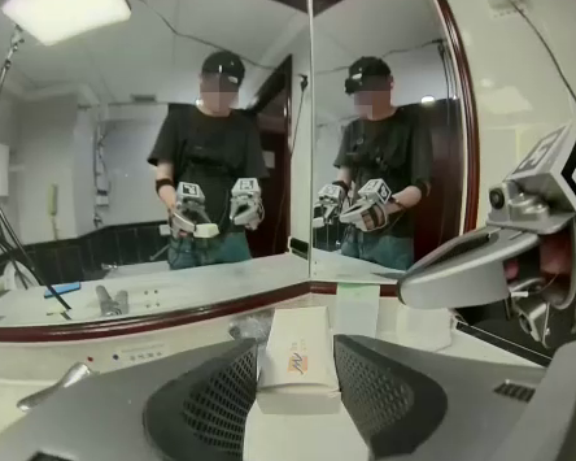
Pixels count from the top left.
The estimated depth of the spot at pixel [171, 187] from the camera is 755 mm.
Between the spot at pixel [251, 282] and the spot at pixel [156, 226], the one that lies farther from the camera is the spot at pixel [156, 226].
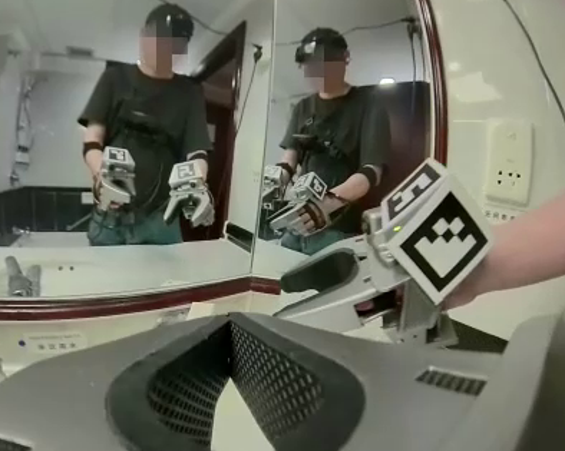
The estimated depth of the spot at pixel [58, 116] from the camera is 1156 mm.
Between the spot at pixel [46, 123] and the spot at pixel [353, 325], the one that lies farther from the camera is the spot at pixel [46, 123].
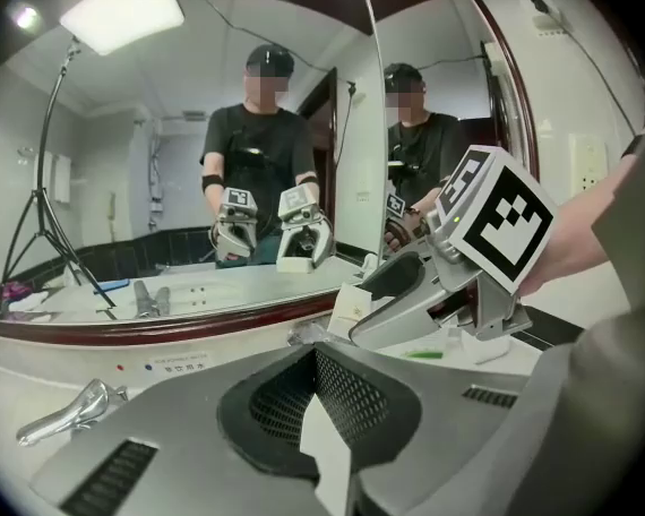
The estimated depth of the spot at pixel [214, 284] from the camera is 626 mm.
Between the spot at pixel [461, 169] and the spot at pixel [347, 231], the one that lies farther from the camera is the spot at pixel [347, 231].
